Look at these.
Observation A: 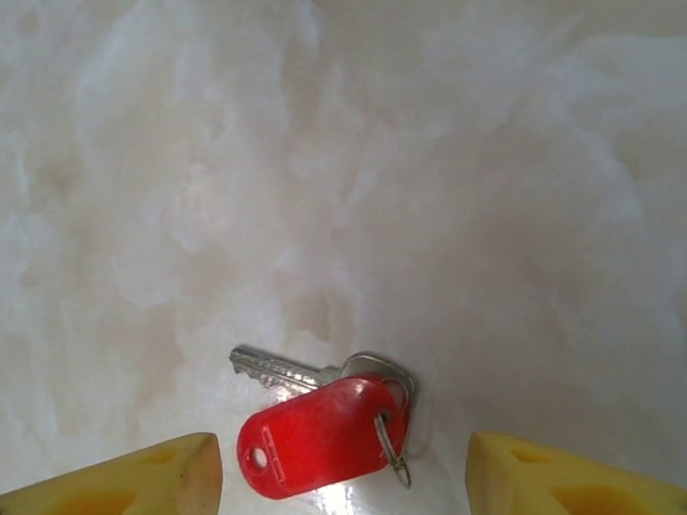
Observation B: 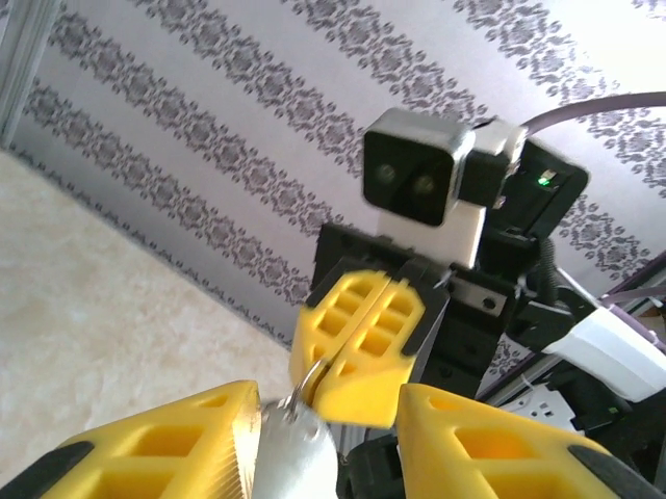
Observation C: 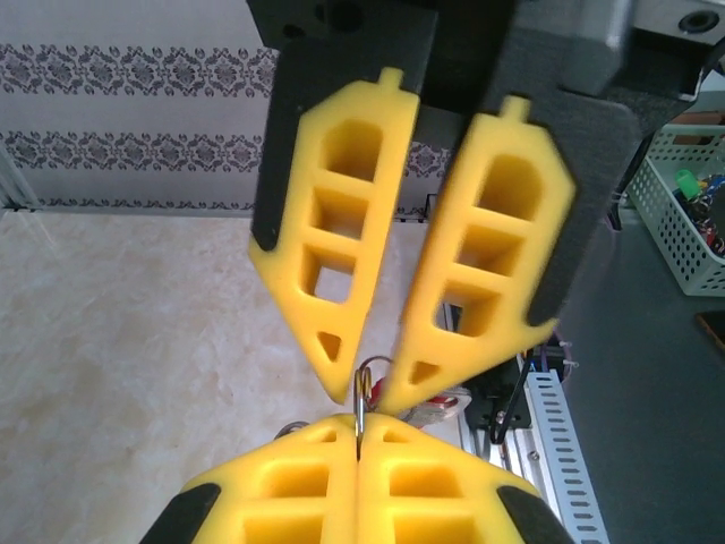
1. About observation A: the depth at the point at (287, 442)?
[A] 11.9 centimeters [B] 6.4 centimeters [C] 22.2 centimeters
A
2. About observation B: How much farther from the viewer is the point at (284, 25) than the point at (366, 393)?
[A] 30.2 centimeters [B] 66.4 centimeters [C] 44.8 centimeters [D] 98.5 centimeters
C
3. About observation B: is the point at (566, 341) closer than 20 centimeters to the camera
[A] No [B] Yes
A
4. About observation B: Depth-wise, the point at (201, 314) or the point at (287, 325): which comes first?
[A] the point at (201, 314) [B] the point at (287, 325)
A
